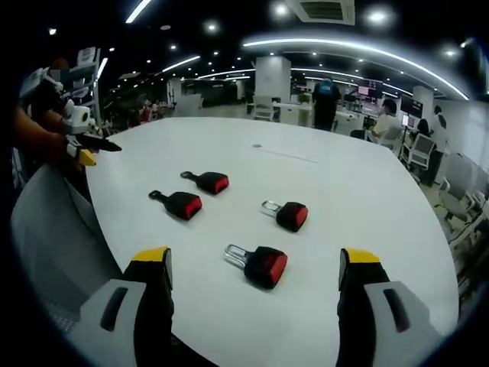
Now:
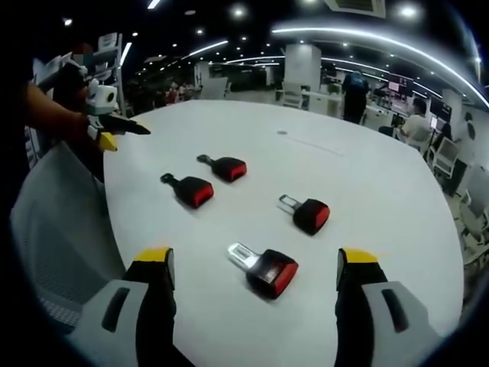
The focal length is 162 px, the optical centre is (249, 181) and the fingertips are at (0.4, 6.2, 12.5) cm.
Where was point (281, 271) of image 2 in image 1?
[274, 263]
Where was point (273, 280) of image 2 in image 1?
[269, 271]
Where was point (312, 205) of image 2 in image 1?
[292, 207]
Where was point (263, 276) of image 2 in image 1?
[259, 268]
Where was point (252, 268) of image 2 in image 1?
[248, 264]
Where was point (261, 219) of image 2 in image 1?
[248, 223]
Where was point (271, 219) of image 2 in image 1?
[256, 222]
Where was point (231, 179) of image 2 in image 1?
[216, 191]
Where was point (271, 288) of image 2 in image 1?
[268, 278]
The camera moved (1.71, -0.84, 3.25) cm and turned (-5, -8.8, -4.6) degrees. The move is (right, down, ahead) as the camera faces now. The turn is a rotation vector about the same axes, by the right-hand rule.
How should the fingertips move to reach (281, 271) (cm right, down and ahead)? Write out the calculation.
Match in image 1: (274, 263)
Lens distortion: too large to triangulate
Depth: about 15.5 cm
Right of the camera: about 3.5 cm
Down from the camera: about 9.9 cm
Offset = (right, down, depth) - fingertips = (3.5, 9.9, 15.5) - (0.4, 6.2, 12.5) = (3.1, 3.7, 3.0) cm
Would closing now pinch that exact spot? no
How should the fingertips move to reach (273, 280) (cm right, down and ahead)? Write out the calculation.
Match in image 1: (269, 271)
Lens distortion: too large to triangulate
Depth: about 14.7 cm
Right of the camera: about 2.6 cm
Down from the camera: about 10.6 cm
Offset = (right, down, depth) - fingertips = (2.6, 10.6, 14.7) - (0.4, 6.2, 12.5) = (2.2, 4.4, 2.2) cm
Would closing now pinch that exact spot? no
